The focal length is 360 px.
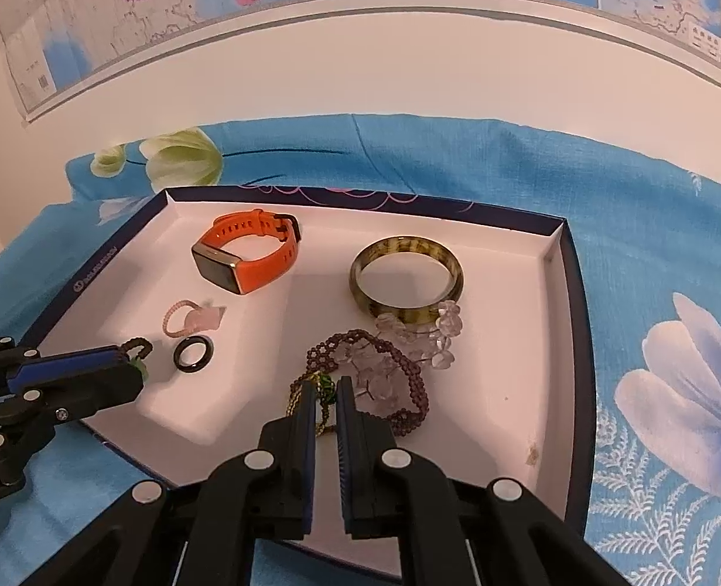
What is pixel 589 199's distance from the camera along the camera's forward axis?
0.796ft

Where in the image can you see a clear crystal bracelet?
(417, 334)

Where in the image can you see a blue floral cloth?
(672, 395)

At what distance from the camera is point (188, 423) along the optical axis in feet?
0.480

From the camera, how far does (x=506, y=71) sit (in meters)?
0.225

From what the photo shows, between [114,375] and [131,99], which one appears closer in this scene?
[114,375]

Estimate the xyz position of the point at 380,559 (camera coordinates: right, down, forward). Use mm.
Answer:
(10, 94, 103)

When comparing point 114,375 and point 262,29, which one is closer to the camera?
point 114,375

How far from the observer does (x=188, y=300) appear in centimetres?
20.4

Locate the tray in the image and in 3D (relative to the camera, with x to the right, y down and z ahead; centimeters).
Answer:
(569, 337), at (9.8, 2.0, 14.6)

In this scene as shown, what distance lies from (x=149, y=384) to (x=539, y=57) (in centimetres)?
34.3

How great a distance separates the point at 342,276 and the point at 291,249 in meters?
0.034

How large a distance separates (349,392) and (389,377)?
0.141 ft

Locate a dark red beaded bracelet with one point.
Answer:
[368,365]

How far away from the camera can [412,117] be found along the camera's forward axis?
27.0 centimetres

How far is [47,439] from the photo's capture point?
8.4 centimetres

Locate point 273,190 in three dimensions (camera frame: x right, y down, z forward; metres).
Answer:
(-0.058, -0.071, 0.233)

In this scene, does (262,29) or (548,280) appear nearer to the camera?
(548,280)

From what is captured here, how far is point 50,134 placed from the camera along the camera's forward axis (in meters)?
0.376

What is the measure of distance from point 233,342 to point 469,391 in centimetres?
12.0

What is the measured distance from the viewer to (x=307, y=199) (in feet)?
0.754
